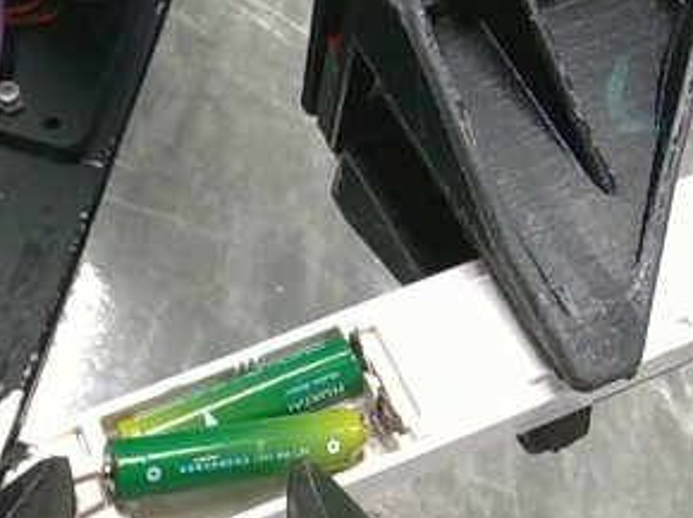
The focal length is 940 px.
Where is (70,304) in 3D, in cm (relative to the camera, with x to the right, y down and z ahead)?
(-10.9, 1.7, 36.2)

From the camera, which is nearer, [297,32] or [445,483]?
[445,483]

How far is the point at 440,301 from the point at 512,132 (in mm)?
34

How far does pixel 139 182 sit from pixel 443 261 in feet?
0.73

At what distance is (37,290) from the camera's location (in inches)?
14.23

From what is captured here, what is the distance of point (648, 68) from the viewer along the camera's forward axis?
7.39 inches

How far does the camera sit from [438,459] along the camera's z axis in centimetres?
16.4

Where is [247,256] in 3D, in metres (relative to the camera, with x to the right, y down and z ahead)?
(-0.041, -0.001, 0.388)

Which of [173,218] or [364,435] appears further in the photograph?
[173,218]

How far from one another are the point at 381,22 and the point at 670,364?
0.08 m

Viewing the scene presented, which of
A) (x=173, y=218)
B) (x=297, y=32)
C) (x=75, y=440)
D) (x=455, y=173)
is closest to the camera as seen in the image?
(x=75, y=440)

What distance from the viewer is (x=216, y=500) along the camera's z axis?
0.15 meters

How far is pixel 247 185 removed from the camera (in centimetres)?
40.4

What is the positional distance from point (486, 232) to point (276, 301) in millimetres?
220

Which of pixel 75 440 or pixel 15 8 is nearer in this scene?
pixel 75 440

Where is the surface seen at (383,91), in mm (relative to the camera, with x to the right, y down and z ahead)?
(7, -34, 202)

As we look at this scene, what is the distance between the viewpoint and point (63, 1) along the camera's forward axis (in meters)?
0.41

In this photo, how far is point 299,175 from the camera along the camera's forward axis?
0.41 meters

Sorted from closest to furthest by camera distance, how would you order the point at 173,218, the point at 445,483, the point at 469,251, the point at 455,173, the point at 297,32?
the point at 455,173 → the point at 469,251 → the point at 445,483 → the point at 173,218 → the point at 297,32

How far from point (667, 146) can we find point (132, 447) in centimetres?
10.7

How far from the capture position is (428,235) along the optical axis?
20.3 centimetres

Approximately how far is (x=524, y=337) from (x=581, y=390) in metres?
0.01

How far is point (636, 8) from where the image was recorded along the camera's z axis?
19.3 cm
